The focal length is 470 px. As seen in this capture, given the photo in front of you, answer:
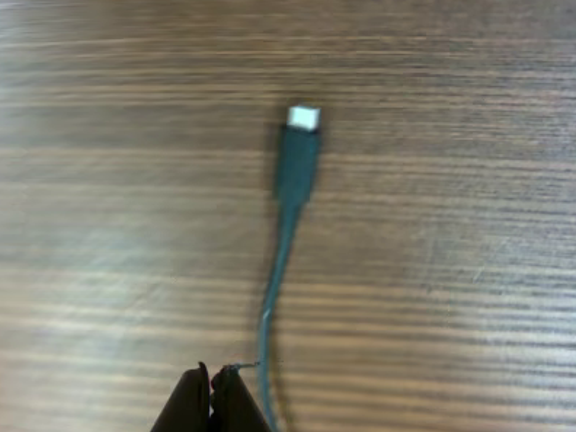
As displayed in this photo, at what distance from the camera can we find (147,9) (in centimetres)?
13.0

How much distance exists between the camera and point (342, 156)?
0.15 m

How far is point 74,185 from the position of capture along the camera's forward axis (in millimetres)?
150

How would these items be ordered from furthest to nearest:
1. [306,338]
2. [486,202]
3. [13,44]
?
[306,338]
[486,202]
[13,44]

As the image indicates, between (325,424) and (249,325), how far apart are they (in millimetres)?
55

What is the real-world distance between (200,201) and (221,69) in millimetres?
43

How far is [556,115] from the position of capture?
0.476 ft

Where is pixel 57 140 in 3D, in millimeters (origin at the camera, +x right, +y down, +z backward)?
(-75, -25, -144)

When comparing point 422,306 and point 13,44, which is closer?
point 13,44

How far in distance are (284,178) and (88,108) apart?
0.07 m

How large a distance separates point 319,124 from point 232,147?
0.089 ft

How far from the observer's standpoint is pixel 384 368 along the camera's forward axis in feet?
0.59

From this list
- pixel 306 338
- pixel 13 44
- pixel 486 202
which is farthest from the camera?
pixel 306 338

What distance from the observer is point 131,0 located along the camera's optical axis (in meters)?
0.13

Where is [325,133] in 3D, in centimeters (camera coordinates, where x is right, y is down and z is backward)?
(1.0, -2.5, -14.5)

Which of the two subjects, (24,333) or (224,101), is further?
(24,333)

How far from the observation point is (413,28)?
0.442ft

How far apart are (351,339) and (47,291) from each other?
0.375 ft

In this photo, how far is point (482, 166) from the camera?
0.495 feet

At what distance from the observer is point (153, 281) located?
0.542ft

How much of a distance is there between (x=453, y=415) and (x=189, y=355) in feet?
0.34

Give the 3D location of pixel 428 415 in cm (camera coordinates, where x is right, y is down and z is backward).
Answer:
(5.2, 7.6, -18.9)

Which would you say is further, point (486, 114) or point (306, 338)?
point (306, 338)
